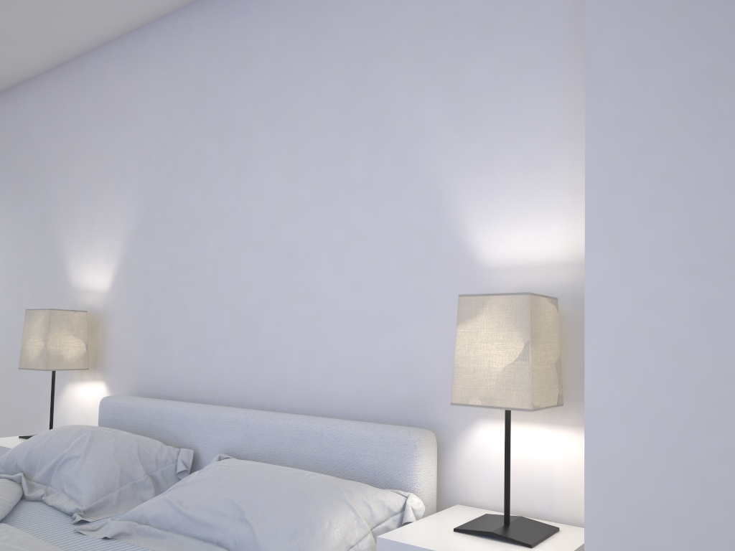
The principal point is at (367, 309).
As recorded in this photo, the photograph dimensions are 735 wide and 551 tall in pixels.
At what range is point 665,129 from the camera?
1.28m

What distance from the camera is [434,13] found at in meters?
1.98

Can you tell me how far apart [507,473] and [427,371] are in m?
0.45

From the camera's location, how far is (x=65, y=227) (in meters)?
3.24

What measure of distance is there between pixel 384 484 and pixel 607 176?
39.6 inches

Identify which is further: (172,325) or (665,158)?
(172,325)

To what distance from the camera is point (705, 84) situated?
49.0 inches

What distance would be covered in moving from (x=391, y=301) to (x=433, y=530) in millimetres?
735

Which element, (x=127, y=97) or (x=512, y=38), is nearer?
(x=512, y=38)

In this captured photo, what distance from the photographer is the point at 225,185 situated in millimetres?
2528

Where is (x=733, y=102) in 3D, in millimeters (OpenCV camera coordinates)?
(699, -394, 1212)

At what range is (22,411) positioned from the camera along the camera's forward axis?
3.40 metres

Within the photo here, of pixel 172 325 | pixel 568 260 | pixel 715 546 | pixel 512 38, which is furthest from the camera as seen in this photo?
pixel 172 325

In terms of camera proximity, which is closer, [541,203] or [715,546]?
[715,546]

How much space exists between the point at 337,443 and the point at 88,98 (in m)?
2.34

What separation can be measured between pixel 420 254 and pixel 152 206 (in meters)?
1.42

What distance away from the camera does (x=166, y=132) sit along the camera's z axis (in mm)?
2776

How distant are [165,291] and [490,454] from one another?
1.60 meters

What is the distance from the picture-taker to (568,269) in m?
1.69

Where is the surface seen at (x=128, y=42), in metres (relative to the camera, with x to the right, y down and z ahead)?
(-1.13, -1.26, 3.00)

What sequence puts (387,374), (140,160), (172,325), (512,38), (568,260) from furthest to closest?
(140,160) → (172,325) → (387,374) → (512,38) → (568,260)

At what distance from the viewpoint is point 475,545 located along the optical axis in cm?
145

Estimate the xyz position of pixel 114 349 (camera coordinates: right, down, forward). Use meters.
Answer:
(-1.16, 0.18, 2.92)
